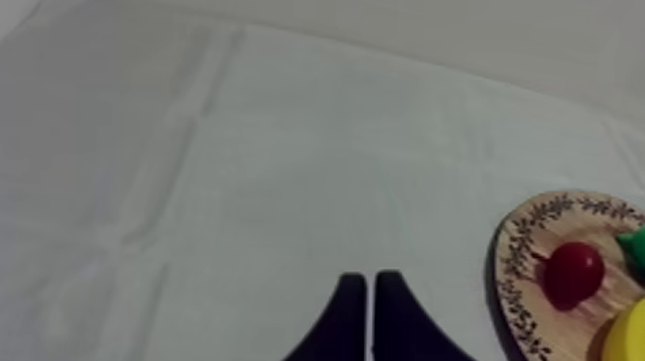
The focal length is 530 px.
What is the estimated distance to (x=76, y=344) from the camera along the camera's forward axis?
0.277m

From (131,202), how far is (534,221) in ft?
1.138

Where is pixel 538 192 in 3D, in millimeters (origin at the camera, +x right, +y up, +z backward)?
(221, -13, -507)

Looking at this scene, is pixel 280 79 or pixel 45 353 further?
pixel 280 79

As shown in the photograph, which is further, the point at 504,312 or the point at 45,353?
the point at 504,312

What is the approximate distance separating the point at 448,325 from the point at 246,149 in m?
0.227

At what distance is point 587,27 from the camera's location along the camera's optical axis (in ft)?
2.119

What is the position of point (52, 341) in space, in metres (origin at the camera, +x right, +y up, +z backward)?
(-0.162, -0.096, -0.273)

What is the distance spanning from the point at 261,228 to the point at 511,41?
46.6 cm

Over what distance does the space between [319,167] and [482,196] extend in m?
0.157

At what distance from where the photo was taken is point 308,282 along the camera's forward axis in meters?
0.356

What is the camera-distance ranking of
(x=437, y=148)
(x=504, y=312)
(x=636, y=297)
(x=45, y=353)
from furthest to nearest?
(x=437, y=148), (x=636, y=297), (x=504, y=312), (x=45, y=353)

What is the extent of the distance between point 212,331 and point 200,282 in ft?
0.128

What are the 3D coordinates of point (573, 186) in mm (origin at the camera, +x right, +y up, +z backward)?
(277, -8, -534)

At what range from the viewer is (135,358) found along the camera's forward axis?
28.0cm

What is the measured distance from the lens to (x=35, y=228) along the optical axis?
1.097 feet

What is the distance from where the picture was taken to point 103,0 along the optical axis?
0.634m

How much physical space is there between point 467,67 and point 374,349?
64.0 centimetres

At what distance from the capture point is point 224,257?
360mm

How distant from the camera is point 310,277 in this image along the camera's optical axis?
36.1cm

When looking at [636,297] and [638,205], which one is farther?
[638,205]

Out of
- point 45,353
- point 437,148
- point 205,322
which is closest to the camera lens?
point 45,353

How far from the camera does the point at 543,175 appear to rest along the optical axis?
0.533 metres
